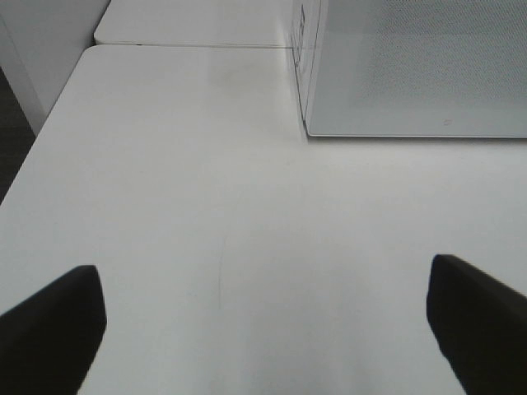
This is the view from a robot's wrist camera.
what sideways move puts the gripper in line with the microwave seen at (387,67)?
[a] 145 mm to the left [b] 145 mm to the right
[b] 145 mm to the right
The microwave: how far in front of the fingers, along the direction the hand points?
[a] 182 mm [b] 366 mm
[b] 366 mm
